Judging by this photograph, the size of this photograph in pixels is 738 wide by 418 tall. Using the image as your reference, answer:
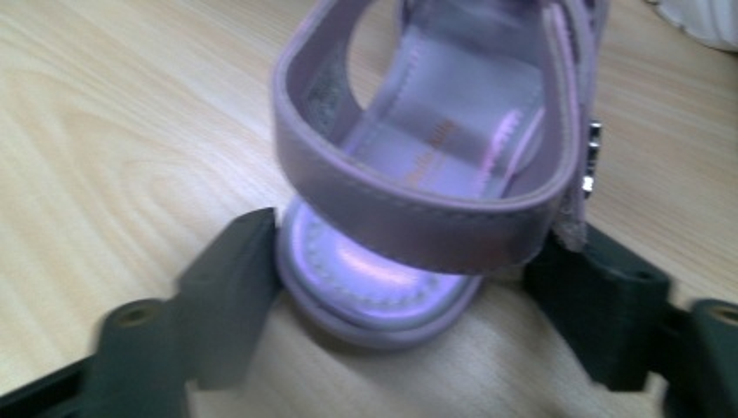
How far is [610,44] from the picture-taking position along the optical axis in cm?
15.2

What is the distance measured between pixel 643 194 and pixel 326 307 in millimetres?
104

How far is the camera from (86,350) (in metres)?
0.098

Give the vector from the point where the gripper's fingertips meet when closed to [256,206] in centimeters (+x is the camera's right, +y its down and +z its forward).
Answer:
(-4.4, -0.7, 0.7)

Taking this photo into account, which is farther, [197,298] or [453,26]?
[453,26]

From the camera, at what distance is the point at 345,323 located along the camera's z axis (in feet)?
0.304

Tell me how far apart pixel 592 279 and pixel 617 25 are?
0.142 m

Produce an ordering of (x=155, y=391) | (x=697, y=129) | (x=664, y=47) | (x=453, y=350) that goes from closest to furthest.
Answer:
1. (x=155, y=391)
2. (x=453, y=350)
3. (x=697, y=129)
4. (x=664, y=47)

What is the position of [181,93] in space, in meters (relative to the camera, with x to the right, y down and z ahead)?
(-0.072, -0.045, 0.146)

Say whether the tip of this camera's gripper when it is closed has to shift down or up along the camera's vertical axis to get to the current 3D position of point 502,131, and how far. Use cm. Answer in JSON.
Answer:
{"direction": "up", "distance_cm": 2.5}

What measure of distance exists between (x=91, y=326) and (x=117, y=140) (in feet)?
0.221

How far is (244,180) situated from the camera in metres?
0.125

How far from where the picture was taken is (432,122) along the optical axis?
0.095 m

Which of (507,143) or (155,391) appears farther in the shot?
(507,143)

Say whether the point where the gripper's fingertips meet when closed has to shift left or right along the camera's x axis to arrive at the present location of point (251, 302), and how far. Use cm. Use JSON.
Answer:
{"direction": "left", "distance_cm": 3.2}

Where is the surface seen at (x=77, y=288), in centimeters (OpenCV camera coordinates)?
(-8.3, 2.3, 10.7)

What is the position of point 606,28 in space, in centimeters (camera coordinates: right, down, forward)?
(10.0, -7.5, 15.7)

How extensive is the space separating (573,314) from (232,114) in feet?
0.412

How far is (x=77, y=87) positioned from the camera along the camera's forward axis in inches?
5.89

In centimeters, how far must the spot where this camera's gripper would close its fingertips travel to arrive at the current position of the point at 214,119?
8.1

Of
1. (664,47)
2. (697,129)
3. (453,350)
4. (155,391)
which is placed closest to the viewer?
(155,391)

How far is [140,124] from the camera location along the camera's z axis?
0.455 feet

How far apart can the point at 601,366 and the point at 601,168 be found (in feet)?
0.254

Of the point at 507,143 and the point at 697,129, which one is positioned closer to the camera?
the point at 507,143

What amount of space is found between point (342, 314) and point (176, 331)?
0.040m

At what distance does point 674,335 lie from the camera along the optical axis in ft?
0.199

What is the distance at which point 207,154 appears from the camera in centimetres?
13.1
